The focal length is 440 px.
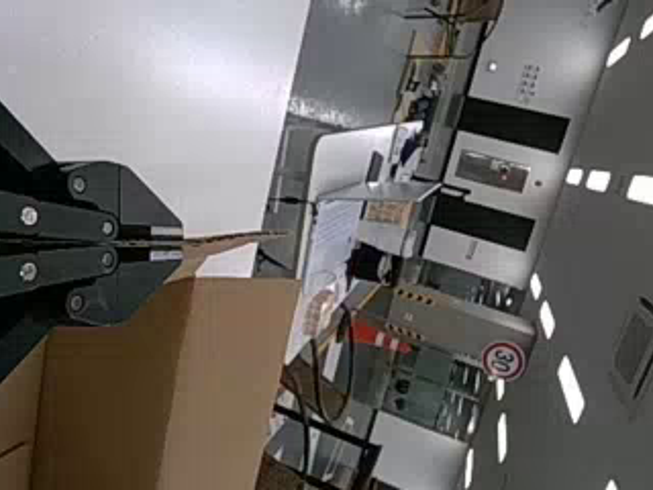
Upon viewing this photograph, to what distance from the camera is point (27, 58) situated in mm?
266

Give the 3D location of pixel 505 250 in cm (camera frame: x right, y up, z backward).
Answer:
(408.4, -11.6, -980.9)

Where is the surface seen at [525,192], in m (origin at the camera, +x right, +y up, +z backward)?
(4.418, 1.158, -9.476)

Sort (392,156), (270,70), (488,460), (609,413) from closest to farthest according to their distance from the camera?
(270,70) < (392,156) < (609,413) < (488,460)

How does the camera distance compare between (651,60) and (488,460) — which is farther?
(488,460)

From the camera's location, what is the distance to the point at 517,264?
974.3 cm

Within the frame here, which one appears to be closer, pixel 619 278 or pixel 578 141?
pixel 619 278

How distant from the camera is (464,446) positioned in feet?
34.38

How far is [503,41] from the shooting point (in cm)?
911.8

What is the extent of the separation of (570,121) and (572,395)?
6360 millimetres

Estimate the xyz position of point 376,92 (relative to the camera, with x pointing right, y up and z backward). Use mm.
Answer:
(423, 1277, -3673)

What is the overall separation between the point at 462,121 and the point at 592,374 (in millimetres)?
6774

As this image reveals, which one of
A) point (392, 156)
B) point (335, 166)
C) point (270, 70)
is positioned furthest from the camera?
point (392, 156)

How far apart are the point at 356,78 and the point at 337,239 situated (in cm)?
232.1

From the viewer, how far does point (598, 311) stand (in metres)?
4.82

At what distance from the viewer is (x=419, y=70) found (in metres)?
4.62

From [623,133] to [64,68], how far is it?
738.0cm

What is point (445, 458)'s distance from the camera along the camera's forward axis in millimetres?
10064

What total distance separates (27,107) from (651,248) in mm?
4895

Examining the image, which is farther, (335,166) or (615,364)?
(615,364)

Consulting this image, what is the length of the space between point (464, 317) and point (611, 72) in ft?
17.74

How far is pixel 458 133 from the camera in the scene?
32.230 feet

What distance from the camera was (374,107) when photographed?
146.74 inches
